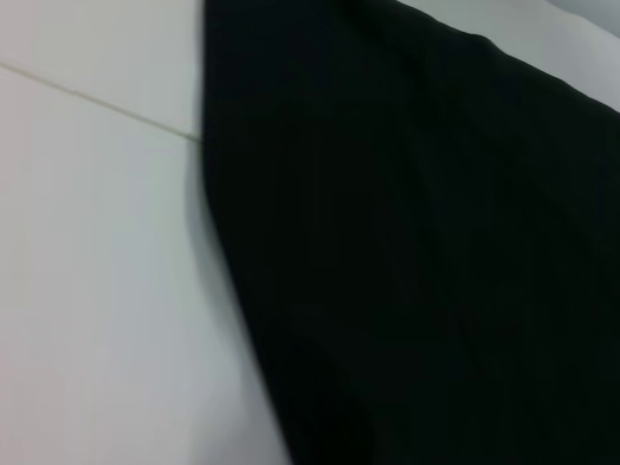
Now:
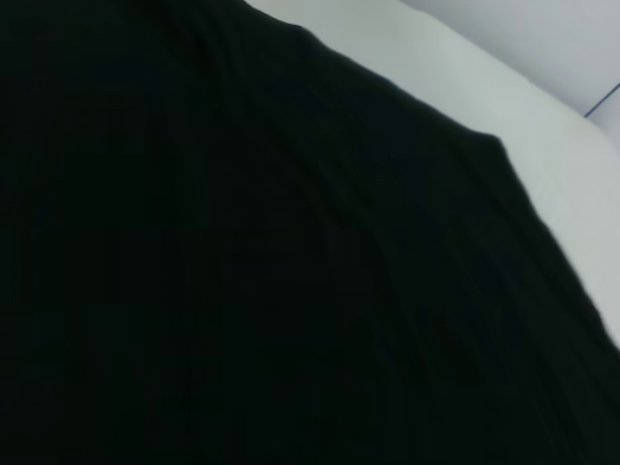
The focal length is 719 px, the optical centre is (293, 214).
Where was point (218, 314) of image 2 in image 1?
[484, 281]
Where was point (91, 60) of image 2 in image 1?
[343, 78]
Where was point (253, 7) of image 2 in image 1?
[439, 21]
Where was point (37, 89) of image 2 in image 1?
[316, 103]
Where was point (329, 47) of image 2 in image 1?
[507, 54]
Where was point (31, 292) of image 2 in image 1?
[359, 259]
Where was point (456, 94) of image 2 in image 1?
out of view
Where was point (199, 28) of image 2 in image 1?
[407, 45]
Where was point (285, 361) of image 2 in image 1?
[542, 322]
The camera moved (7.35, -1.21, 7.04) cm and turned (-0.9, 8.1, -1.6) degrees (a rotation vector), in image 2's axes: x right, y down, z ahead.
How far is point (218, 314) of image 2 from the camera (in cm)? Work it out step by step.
Match in image 1: (484, 281)
Lens distortion: small
Corrected for the turn = (484, 281) rotated by (0.9, -8.1, 1.6) degrees = (377, 272)
Parallax in x = 377 - 218 = 159 px
Pixels from centre = 377 - 293 = 84 px
Depth = (focal length × move right - pixels from centre × move ahead) / parallax = (719 × 7.35 - 84 × 7.04) / 159 = (5284.65 - 591.36) / 159 = 4693.29 / 159 = 29.5 cm
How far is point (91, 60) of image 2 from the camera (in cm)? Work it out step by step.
Match in image 1: (343, 78)
Lens distortion: small
Corrected for the turn = (343, 78) rotated by (0.9, -8.1, 1.6) degrees = (245, 66)
Parallax in x = 245 - 91 = 154 px
Pixels from centre = 245 - 293 = -48 px
Depth = (focal length × move right - pixels from centre × move ahead) / parallax = (719 × 7.35 - (-48) × 7.04) / 154 = (5284.65 - (-337.92)) / 154 = 5622.57 / 154 = 36.5 cm
